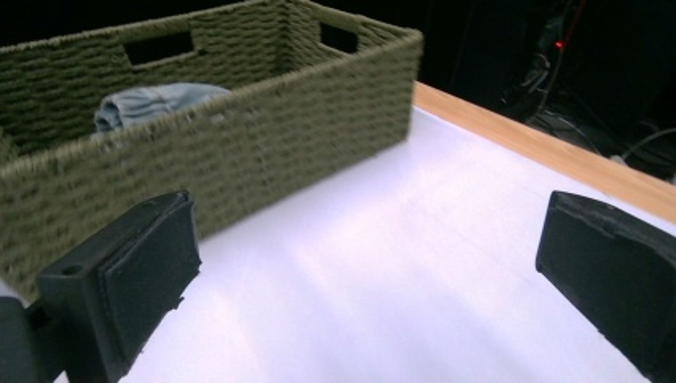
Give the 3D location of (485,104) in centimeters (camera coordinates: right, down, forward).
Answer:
(64.3, -37.6, 150.0)

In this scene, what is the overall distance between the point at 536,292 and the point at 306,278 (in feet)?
0.57

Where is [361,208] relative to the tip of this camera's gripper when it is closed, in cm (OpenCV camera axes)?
(1.4, 1.0, 21.6)

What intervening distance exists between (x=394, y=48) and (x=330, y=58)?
0.519 ft

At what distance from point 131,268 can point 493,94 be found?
1.64 m

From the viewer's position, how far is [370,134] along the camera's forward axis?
1.207 feet

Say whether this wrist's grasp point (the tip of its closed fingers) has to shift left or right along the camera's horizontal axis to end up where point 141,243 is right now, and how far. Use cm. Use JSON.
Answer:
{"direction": "left", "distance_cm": 4.6}

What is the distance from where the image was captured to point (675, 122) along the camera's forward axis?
1368 millimetres

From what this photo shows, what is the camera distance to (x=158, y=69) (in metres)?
0.44

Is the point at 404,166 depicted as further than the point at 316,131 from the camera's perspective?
Yes

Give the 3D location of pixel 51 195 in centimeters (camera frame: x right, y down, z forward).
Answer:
(-17.4, 0.3, 21.0)

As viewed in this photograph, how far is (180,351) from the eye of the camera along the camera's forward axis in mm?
229

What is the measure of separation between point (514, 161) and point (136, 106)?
15.78 inches

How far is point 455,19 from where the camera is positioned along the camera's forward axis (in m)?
1.24

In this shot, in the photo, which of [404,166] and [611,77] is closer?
[404,166]

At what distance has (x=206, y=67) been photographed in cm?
47.5

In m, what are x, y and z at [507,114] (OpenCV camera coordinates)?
(0.807, -0.365, 1.635)

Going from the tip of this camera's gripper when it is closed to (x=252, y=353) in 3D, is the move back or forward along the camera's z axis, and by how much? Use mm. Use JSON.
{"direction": "forward", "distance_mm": 115}

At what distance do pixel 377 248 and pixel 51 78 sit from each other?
399mm

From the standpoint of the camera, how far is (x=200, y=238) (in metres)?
0.30

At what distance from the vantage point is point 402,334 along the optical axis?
0.24 metres

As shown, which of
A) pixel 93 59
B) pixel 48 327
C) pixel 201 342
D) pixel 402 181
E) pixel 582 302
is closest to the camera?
pixel 48 327

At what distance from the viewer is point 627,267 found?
0.217ft

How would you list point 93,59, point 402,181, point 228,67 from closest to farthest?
point 402,181 → point 93,59 → point 228,67

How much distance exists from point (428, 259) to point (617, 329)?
0.711 feet

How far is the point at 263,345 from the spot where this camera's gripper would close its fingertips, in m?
0.17

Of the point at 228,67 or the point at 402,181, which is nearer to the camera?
the point at 402,181
